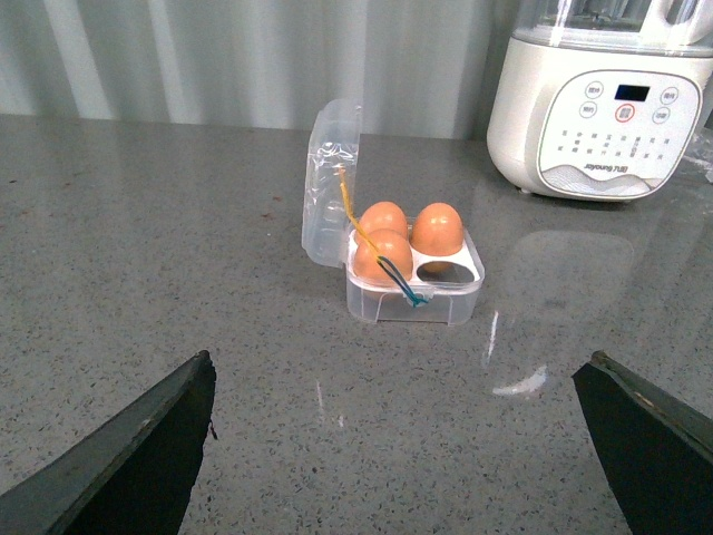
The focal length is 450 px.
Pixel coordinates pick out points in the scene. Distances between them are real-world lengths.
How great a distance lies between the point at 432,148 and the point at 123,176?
448 millimetres

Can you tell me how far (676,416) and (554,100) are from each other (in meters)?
0.461

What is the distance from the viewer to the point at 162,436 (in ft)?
0.251

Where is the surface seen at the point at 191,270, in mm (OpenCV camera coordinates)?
(-140, -3, 376)

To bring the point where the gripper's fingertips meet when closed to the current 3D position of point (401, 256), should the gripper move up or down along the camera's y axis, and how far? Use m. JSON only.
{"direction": "up", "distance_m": 0.033}

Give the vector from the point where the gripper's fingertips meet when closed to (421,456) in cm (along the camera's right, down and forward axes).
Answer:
(2.6, 7.6, 13.5)

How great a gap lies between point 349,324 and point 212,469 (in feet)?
0.449

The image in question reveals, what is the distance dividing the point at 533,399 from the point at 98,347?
0.283m

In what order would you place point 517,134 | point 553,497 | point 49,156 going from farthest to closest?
point 49,156, point 517,134, point 553,497

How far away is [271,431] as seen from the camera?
24.5 centimetres

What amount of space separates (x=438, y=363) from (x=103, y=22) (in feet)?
2.417

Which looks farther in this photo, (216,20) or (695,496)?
(216,20)

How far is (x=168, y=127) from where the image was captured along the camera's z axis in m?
0.733

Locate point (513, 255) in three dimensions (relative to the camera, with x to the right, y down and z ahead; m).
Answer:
(0.151, -0.018, 0.426)

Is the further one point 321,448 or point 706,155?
point 706,155

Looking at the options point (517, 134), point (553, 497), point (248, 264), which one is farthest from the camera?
point (517, 134)

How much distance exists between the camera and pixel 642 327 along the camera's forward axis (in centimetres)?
34.1

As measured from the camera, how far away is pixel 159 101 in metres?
0.743

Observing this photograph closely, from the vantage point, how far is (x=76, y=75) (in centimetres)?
72.2

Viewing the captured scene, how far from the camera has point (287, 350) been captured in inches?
11.78

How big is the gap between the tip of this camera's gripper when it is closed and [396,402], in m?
0.174

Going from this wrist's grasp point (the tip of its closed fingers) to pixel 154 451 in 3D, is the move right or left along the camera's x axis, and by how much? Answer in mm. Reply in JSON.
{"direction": "left", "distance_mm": 43}

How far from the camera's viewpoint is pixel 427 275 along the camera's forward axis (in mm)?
333

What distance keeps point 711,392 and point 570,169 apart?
0.283 metres

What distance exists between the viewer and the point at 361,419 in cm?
25.5

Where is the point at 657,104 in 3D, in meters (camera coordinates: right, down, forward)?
(0.308, -0.173, 0.449)
